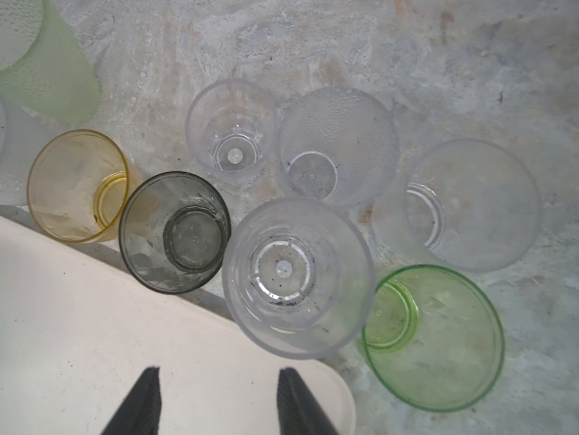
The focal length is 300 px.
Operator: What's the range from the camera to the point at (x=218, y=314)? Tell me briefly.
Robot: 25.4 cm, roughly.
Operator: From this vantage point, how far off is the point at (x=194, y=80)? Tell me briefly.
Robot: It's 27.7 cm away.
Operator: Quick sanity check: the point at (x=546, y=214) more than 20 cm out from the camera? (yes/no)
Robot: Yes
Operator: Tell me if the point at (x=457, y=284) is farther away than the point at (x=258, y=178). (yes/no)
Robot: No
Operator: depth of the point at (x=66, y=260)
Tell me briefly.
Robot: It's 24.0 cm away.
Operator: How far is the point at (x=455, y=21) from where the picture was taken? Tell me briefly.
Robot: 31.0 cm or so.
